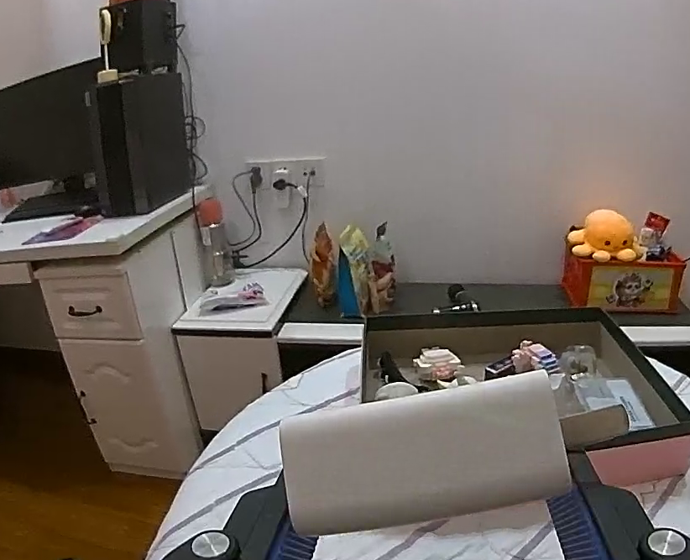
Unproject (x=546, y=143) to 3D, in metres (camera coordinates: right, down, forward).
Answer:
(0.561, -0.397, 1.365)

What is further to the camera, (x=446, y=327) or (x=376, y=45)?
(x=376, y=45)

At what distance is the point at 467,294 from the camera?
1426mm

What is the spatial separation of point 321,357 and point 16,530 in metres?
1.08

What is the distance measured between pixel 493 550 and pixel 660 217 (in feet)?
4.51

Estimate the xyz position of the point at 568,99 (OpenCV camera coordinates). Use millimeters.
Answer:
(613, -523, 1304)

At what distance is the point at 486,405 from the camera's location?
0.274 ft

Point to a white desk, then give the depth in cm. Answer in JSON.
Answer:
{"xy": [25, 248], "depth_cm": 114.6}

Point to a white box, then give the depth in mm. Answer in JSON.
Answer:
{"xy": [425, 458], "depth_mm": 81}

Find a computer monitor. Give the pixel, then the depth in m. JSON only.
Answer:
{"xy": [46, 131], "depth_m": 1.432}

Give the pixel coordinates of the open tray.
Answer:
(646, 421)

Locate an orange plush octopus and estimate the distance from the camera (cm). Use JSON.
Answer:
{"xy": [602, 235], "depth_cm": 124.1}

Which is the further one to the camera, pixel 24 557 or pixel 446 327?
pixel 24 557

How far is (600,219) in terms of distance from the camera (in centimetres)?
125.1

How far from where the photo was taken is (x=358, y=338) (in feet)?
4.21

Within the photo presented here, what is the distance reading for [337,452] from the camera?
86 mm

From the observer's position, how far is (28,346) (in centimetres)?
204.3

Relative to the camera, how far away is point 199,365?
1.38 meters

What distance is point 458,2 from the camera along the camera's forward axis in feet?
4.15

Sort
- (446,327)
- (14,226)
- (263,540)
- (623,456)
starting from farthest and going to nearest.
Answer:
(14,226) → (446,327) → (623,456) → (263,540)

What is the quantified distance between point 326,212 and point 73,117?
871 mm

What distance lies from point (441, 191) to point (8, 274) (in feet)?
4.09
